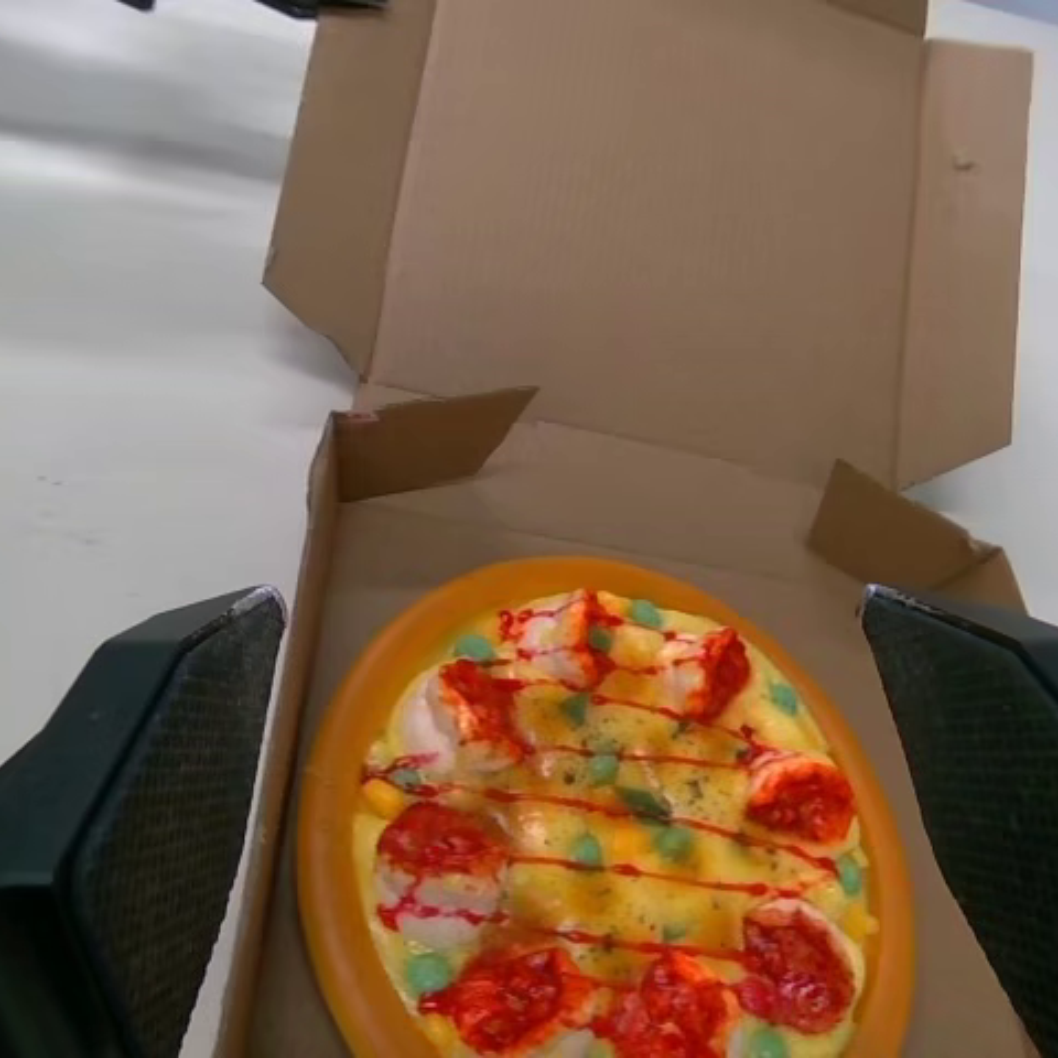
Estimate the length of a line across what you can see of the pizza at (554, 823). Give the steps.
Physical size ~ 13.6 cm
Opposite edges: (353, 823), (858, 823)
Apparent size = 858 - 353 = 505 px
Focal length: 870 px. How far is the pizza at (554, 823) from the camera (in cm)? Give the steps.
Depth = focal length * physical size / apparent size = 870 * 13.6 / 505 = 23.4 cm
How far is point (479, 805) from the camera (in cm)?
21.3
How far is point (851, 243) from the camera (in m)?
0.332
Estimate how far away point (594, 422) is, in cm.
31.3
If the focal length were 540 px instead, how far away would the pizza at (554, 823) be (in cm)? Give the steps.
Depth = focal length * physical size / apparent size = 540 * 13.6 / 505 = 14.5 cm
